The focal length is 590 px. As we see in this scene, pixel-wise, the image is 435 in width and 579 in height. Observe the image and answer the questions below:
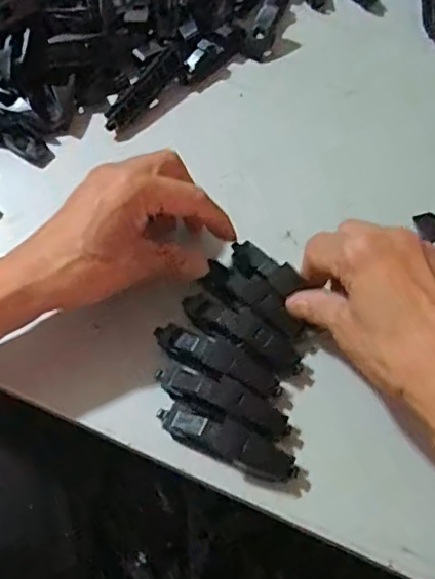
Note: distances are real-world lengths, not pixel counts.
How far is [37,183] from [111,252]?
139 mm

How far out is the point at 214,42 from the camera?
1.508 ft

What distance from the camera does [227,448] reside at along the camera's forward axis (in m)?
0.311

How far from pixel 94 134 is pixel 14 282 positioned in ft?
0.556

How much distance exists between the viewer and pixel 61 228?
317mm

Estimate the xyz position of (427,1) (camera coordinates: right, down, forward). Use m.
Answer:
(0.175, -0.240, 0.500)

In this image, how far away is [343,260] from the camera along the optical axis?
0.978 ft

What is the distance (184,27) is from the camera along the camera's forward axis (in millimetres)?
460

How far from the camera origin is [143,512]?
0.511 m

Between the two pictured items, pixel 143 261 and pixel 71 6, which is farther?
pixel 71 6

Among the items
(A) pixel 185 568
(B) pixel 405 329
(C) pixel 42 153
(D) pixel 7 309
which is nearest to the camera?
(B) pixel 405 329

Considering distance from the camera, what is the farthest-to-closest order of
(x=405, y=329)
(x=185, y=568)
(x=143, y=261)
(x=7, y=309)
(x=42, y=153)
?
(x=185, y=568) > (x=42, y=153) > (x=143, y=261) > (x=7, y=309) > (x=405, y=329)

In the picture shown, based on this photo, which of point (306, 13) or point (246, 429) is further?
point (306, 13)

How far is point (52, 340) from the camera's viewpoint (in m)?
0.368

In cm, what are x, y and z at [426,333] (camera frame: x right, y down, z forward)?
(9.6, 2.0, 27.3)

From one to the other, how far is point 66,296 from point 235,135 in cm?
21.2

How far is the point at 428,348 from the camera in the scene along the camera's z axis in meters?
0.271

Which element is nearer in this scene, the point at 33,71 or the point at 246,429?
the point at 246,429

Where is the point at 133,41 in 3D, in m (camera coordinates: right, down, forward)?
(-0.064, -0.188, 0.451)

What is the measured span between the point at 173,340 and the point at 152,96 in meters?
0.198

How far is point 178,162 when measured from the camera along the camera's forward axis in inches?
14.48

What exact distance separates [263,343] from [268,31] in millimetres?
268

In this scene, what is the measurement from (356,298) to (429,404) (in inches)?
2.39
